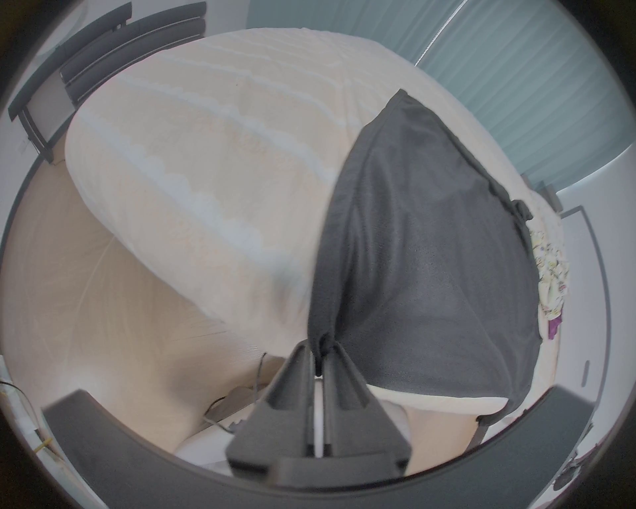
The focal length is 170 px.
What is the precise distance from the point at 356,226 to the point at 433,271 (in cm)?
7.8

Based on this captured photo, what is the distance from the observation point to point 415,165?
0.153m

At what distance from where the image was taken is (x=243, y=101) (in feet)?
0.373

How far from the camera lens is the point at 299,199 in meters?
0.104

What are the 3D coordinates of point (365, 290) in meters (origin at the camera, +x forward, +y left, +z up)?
(0.110, -0.032, -0.023)

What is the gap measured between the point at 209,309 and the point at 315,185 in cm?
10.4

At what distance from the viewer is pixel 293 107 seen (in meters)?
0.127

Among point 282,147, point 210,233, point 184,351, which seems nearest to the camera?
point 210,233

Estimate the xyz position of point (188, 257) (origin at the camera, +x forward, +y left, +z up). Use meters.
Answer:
(0.084, 0.073, -0.002)

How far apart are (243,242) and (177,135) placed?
103 millimetres

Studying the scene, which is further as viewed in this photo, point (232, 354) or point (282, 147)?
point (232, 354)

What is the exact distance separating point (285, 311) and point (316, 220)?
0.057 m

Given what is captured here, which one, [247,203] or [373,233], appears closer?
[247,203]

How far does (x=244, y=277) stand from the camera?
0.089 meters

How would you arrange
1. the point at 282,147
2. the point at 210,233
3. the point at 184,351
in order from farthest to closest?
1. the point at 184,351
2. the point at 282,147
3. the point at 210,233

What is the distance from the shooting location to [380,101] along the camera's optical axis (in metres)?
0.185

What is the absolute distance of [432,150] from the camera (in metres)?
0.176

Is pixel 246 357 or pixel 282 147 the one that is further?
pixel 246 357

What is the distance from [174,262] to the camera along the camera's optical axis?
0.277 ft

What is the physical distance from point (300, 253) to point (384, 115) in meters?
0.205

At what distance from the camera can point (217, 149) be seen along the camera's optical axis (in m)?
0.095

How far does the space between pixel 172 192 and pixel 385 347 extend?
0.177 metres

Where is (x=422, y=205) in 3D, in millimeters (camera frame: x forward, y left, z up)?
(137, -95, 43)
